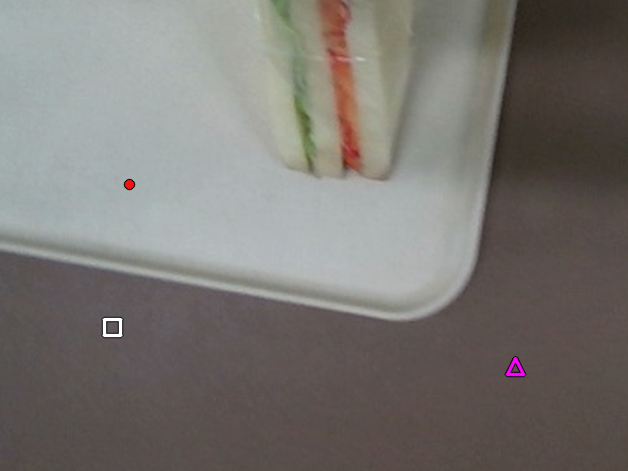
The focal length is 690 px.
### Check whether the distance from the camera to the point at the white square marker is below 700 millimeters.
Yes.

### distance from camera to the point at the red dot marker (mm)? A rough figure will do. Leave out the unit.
311

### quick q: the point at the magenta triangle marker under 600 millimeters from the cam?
Yes.

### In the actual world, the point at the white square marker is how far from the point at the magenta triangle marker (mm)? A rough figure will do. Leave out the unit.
177

